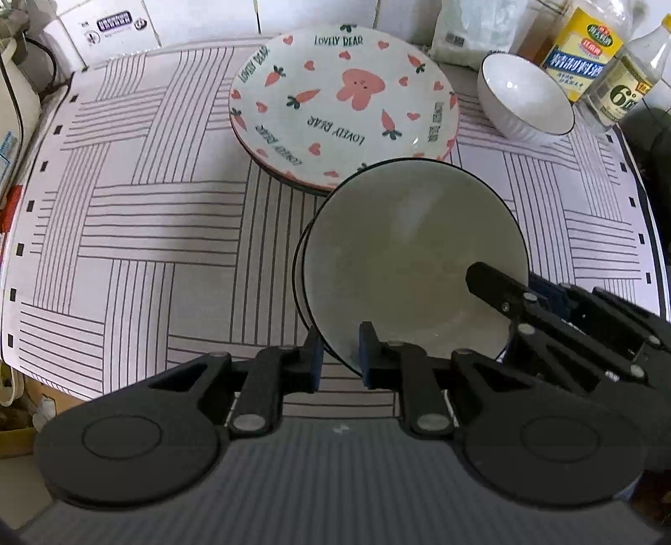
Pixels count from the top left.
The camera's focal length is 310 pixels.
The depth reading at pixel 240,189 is 264mm.
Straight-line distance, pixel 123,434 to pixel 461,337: 170mm.
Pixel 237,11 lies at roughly 290mm from the camera.
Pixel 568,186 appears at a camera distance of 291mm.
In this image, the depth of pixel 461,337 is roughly 170mm.
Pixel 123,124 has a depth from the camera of 278mm.
